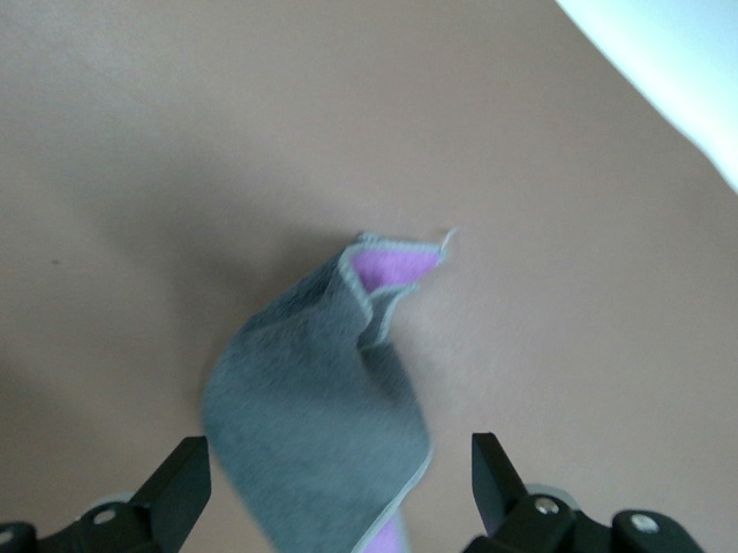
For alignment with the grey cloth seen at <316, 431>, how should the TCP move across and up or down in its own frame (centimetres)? 1.8 to the left, then 3.2 down
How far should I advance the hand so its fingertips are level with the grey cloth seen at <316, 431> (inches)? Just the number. 2.9
